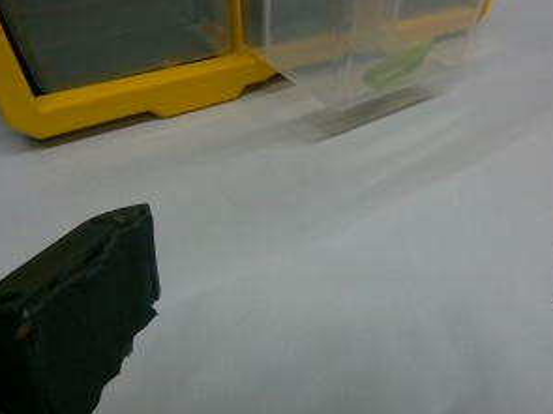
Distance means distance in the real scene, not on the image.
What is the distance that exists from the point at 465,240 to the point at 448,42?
13.4 centimetres

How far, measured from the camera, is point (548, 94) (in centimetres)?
28.6

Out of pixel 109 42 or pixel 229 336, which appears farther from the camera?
pixel 109 42

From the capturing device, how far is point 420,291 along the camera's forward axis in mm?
160

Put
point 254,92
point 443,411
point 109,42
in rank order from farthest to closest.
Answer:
1. point 254,92
2. point 109,42
3. point 443,411

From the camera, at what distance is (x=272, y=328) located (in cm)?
14.9

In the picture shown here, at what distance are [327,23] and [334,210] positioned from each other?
9.2 centimetres

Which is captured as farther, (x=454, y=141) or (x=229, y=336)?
(x=454, y=141)

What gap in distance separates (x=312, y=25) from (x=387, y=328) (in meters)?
0.153

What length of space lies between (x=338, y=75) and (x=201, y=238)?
10.7cm

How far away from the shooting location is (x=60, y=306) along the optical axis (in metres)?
0.062

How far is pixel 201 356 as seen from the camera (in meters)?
0.142

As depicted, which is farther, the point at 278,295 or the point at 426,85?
the point at 426,85

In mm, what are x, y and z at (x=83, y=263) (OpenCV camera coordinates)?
(-32, 9, 70)

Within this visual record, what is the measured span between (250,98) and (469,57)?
0.201 m

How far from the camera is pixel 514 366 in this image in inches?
5.38

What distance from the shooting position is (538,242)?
179 mm

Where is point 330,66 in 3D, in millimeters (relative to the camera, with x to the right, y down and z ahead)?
(29, -73, 208)

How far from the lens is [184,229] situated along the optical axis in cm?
18.5

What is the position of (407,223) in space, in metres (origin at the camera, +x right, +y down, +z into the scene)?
(0.063, 0.008, 0.188)

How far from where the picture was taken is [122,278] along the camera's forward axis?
7.9cm

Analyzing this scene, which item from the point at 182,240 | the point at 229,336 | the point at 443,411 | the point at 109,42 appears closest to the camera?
the point at 443,411
